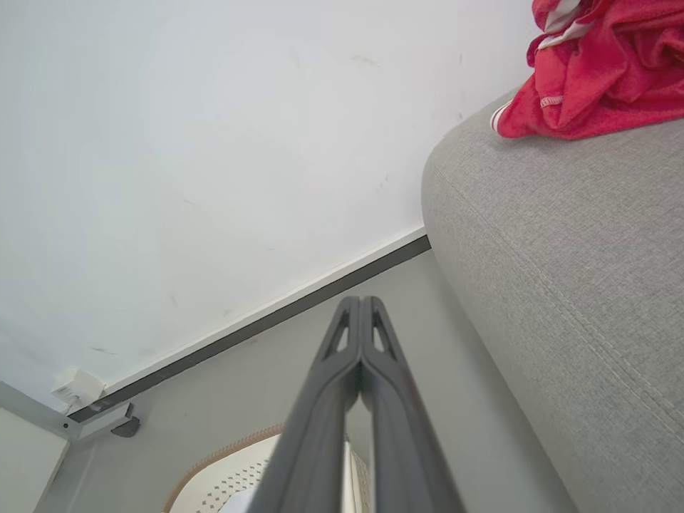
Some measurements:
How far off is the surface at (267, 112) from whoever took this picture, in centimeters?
65.8
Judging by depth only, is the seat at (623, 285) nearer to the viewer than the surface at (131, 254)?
Yes
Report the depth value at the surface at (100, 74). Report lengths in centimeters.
60.5
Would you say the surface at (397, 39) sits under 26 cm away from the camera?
No
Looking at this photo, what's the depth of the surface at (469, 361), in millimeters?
566
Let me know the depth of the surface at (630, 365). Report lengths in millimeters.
165
